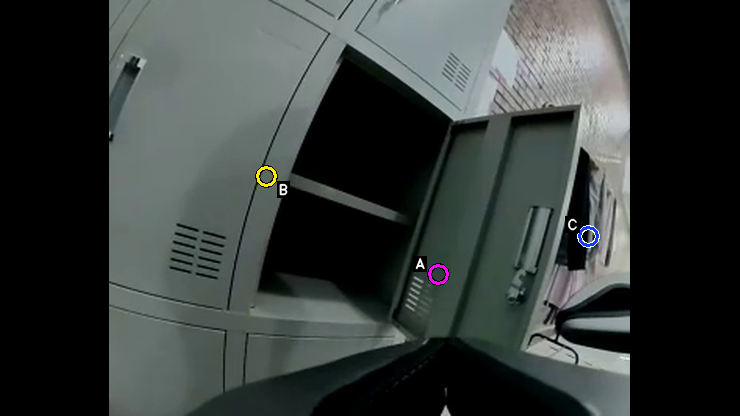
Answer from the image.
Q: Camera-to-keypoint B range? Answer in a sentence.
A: Keypoint B sits 32.6 cm from the camera.
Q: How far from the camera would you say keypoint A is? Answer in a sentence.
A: Relative to the camera, keypoint A sits at a depth of 38.6 cm.
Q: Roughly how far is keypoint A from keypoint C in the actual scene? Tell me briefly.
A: Straight-line distance, keypoint A to keypoint C: 99.4 cm.
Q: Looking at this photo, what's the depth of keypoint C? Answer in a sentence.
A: The picture puts keypoint C at a depth of 79.4 cm.
